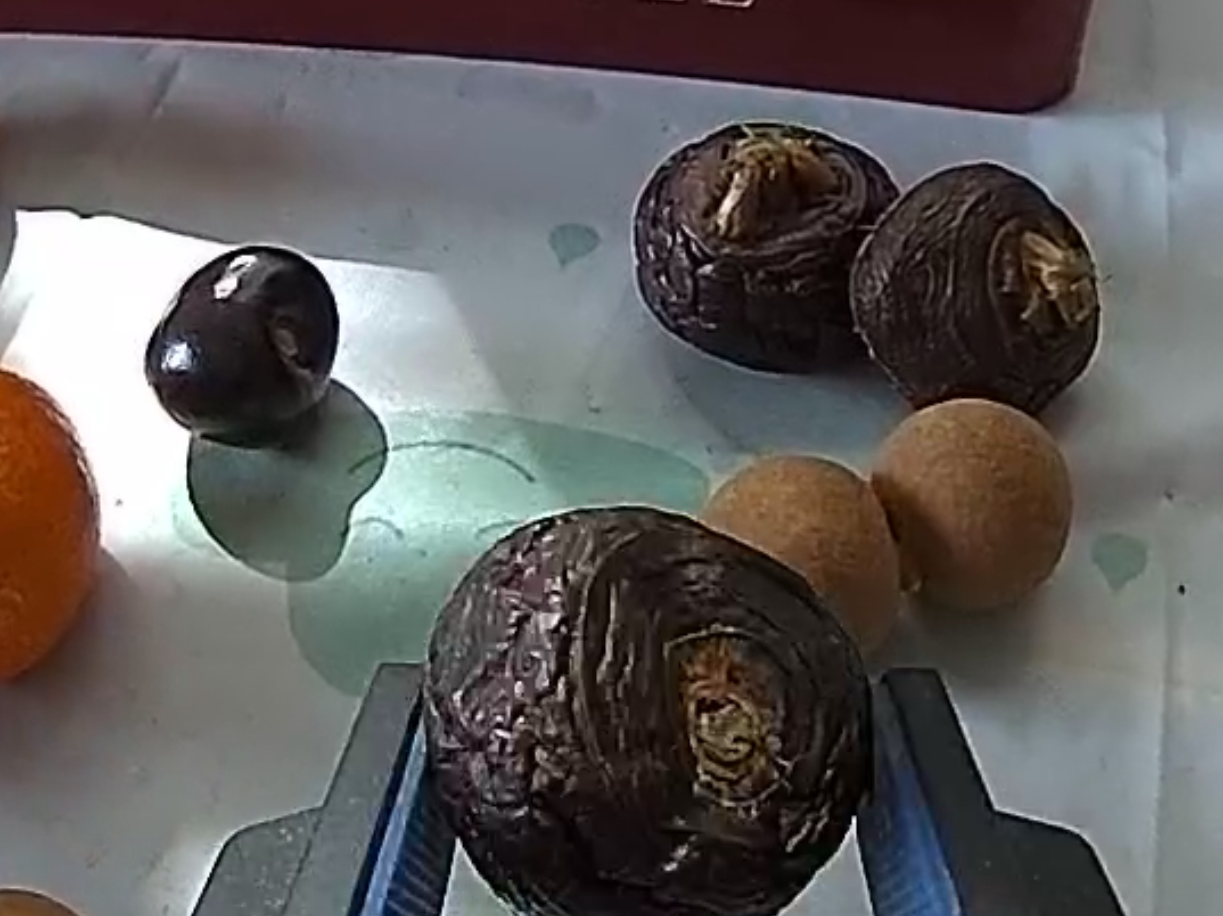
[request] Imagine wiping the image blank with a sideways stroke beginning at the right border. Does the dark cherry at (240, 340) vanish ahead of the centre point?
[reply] No.
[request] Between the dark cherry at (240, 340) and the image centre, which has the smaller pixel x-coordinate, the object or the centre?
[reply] The object.
